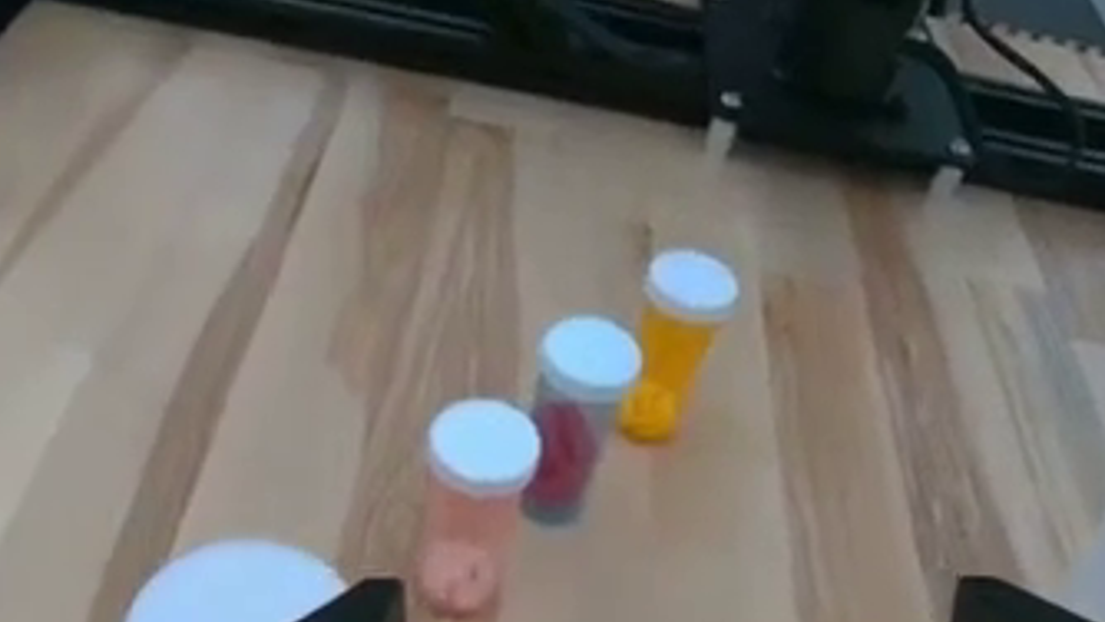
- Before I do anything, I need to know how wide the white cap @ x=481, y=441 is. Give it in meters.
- ~0.025 m
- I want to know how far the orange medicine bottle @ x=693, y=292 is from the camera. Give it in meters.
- ~0.310 m
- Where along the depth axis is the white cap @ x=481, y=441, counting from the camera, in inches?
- ~10.0 in
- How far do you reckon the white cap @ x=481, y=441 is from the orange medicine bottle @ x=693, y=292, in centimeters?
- ~9.1 cm
